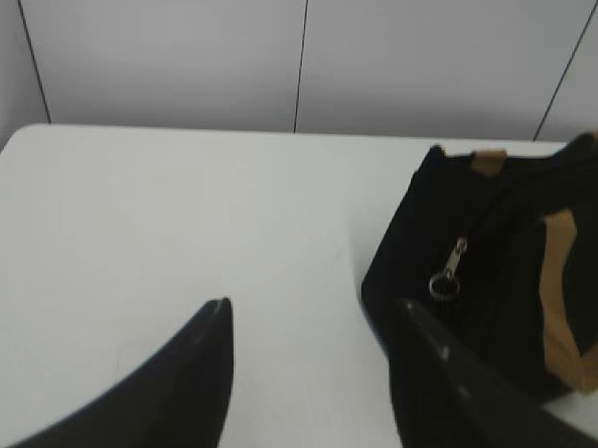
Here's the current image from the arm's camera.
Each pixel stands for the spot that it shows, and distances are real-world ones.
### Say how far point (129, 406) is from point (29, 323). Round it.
43 cm

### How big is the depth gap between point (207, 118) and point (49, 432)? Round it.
66 cm

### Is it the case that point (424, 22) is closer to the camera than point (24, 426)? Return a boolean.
false

